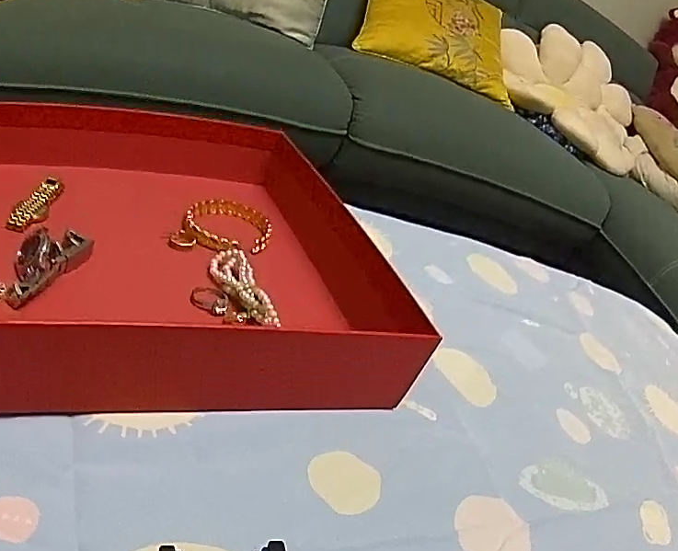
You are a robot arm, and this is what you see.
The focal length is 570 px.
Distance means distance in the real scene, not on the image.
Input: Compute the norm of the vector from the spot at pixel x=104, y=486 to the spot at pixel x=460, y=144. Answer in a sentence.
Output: My estimate is 39.6 inches.
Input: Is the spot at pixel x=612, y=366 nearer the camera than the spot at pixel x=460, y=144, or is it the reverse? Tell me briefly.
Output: Should be the spot at pixel x=612, y=366.
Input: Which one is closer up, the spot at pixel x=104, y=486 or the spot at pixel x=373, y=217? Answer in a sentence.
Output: The spot at pixel x=104, y=486 is nearer.
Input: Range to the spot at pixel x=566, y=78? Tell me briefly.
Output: Roughly 61.6 inches.
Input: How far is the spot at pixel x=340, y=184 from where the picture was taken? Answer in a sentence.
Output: It's roughly 42.5 inches from the lens.
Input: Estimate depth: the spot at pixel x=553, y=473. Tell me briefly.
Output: Close to 11.9 inches.
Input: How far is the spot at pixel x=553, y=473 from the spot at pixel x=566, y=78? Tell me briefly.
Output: Looks like 61.5 inches.
